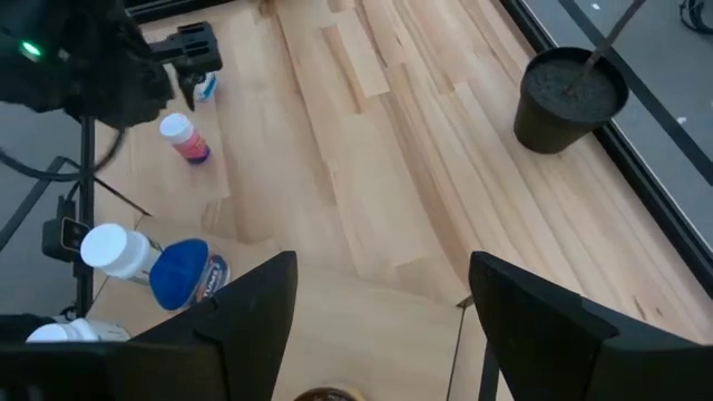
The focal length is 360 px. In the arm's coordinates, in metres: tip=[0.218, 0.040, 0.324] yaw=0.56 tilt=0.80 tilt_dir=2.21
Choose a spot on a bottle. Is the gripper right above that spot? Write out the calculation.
Bottle: pixel (117, 250)
Spot straight below the gripper: (385, 342)
Offset right in the picture: about -0.249 m
Offset up in the picture: about 0.072 m
Picture right, in the arm's axes = (cos(yaw), sin(yaw)) = (cos(0.56), sin(0.56)) = (0.847, 0.531)
Picture up, in the arm's axes = (-sin(yaw), cos(yaw)) = (-0.531, 0.847)
Move = offset right * picture right + offset up * picture up = -0.249 * (0.847, 0.531) + 0.072 * (-0.531, 0.847) = (-0.249, -0.071) m
Goal = tip + move = (0.218, 0.040) + (-0.249, -0.071) = (-0.031, -0.031) m
Length of the move = sqrt((-0.249)^2 + (-0.071)^2) = 0.259 m
Lined up (within 0.02 m)? 0.259 >= 0.02, so no
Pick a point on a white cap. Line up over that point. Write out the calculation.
White cap: pixel (176, 127)
Spot straight below the gripper: (385, 342)
Offset right in the picture: about -0.264 m
Offset up in the picture: about 0.257 m
Picture right, in the arm's axes = (cos(yaw), sin(yaw)) = (cos(0.56), sin(0.56)) = (0.847, 0.531)
Picture up, in the arm's axes = (-sin(yaw), cos(yaw)) = (-0.531, 0.847)
Move = offset right * picture right + offset up * picture up = -0.264 * (0.847, 0.531) + 0.257 * (-0.531, 0.847) = (-0.360, 0.077) m
Goal = tip + move = (0.218, 0.040) + (-0.360, 0.077) = (-0.142, 0.117) m
Length of the move = sqrt((-0.360)^2 + 0.077^2) = 0.368 m
Lined up before the move (within 0.02 m)? 0.368 >= 0.02, so no
